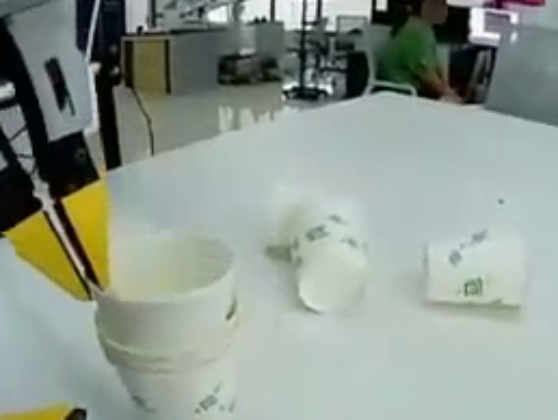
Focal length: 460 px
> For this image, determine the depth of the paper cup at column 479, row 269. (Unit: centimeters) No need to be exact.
About 34 cm from the camera.
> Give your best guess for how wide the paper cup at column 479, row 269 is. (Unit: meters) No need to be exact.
My estimate is 0.06 m.
